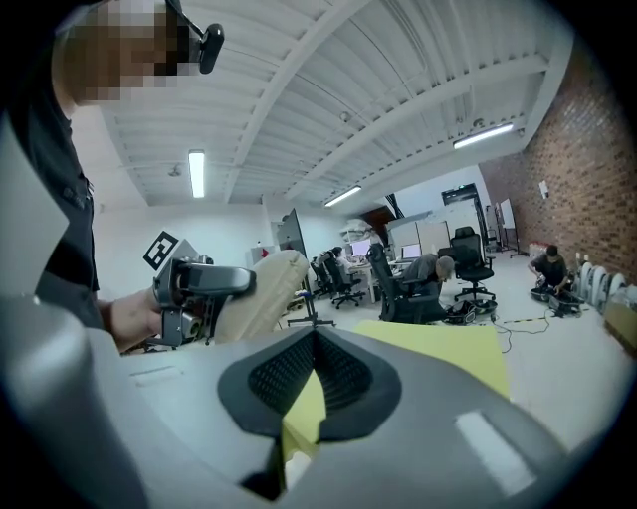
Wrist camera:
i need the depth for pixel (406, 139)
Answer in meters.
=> Its depth is about 2.143 m.
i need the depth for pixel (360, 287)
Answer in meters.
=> Its depth is about 3.170 m.
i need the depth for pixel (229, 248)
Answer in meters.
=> Its depth is about 2.985 m.
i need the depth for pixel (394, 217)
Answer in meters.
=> Its depth is about 5.448 m.
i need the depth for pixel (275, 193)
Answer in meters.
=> Its depth is about 3.672 m.
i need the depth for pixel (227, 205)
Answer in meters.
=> Its depth is about 3.087 m.
